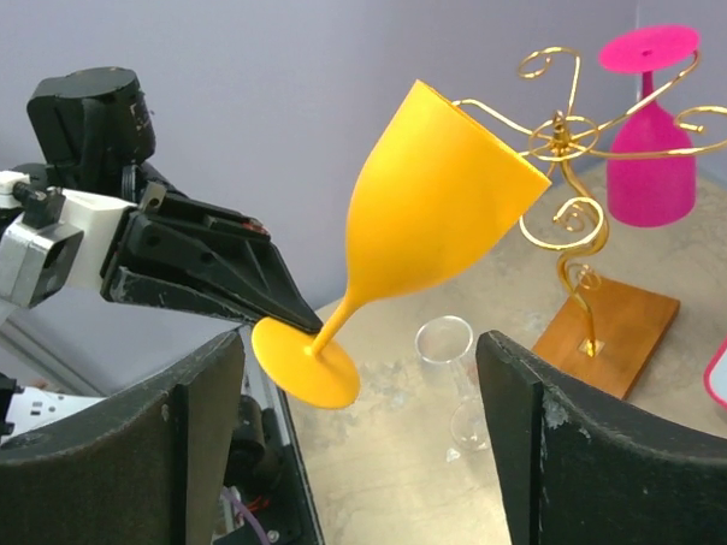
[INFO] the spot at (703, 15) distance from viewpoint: 67.2 cm
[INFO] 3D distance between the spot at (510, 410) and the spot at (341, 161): 69.0 cm
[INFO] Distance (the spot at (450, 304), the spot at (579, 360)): 21.2 cm
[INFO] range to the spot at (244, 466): 59.4 cm
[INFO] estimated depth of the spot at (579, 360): 62.1 cm
